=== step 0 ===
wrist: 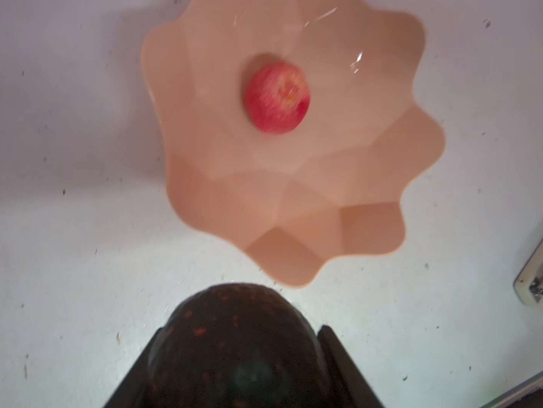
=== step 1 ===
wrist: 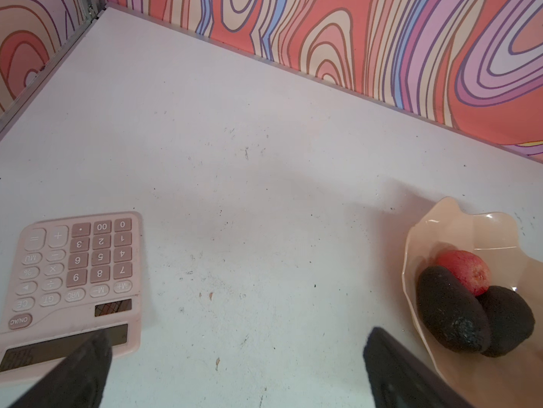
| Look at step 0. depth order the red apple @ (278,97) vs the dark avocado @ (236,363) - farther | The red apple. |
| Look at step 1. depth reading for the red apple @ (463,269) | 362 mm. |
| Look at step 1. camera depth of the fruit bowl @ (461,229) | 408 mm. |
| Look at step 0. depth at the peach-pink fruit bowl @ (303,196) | 254 mm. |
